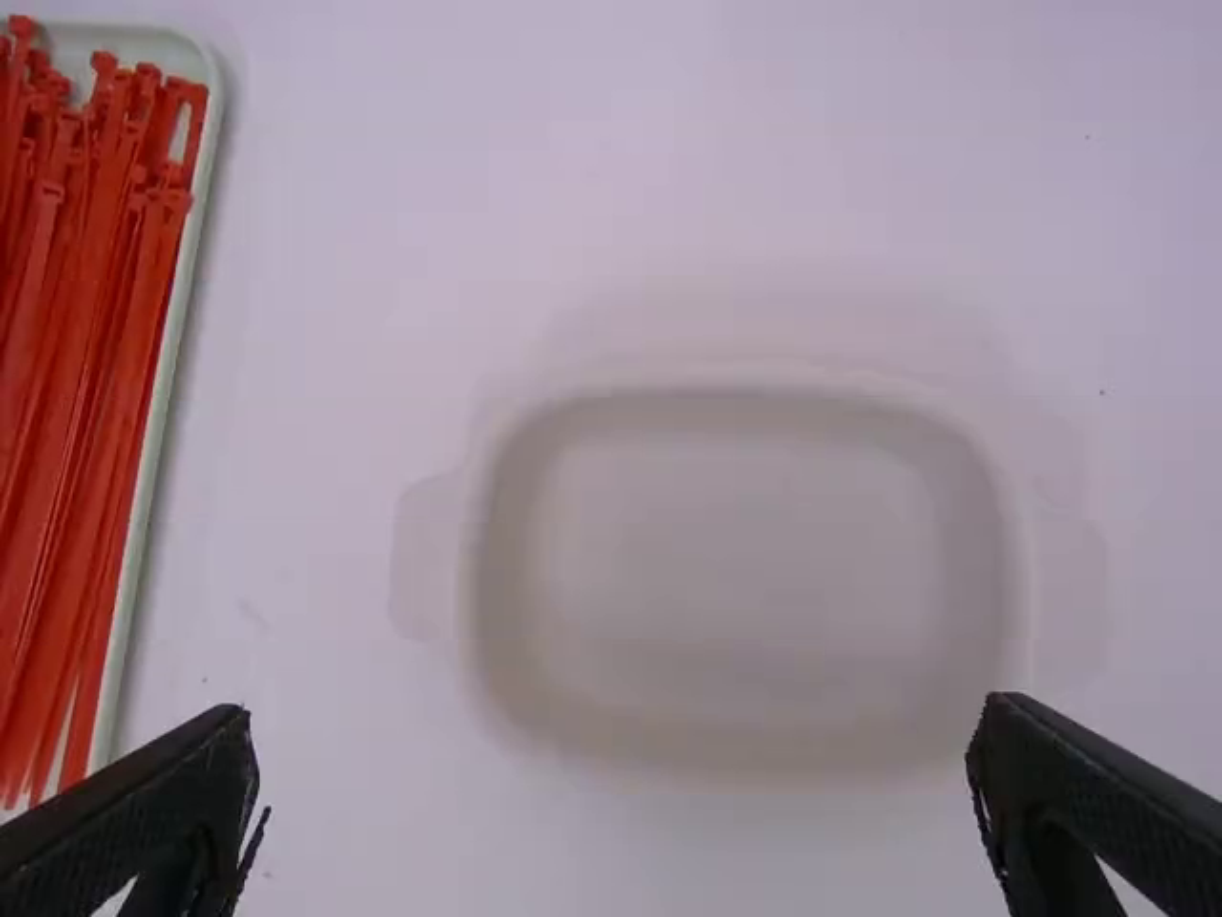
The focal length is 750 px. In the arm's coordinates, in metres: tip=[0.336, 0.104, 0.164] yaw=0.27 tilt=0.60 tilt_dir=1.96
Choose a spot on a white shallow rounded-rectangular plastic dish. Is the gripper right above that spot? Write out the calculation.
White shallow rounded-rectangular plastic dish: pixel (749, 572)
Spot straight below the gripper: (663, 630)
Gap right in the picture ≈ 0.034 m
Gap up in the picture ≈ 0.023 m
Picture right, in the arm's axes = (cos(yaw), sin(yaw)) = (cos(0.27), sin(0.27)) = (0.964, 0.267)
Picture up, in the arm's axes = (-sin(yaw), cos(yaw)) = (-0.267, 0.964)
Move = gap right × picture right + gap up × picture up = 0.034 × (0.964, 0.267) + 0.023 × (-0.267, 0.964) = (0.027, 0.031) m
Target = tip + move = (0.336, 0.104) + (0.027, 0.031) = (0.363, 0.135) m
Distance to move = √(0.027² + 0.031²) = 0.041 m
Lined up (within 0.02 m)? 0.041 ≥ 0.02, so no
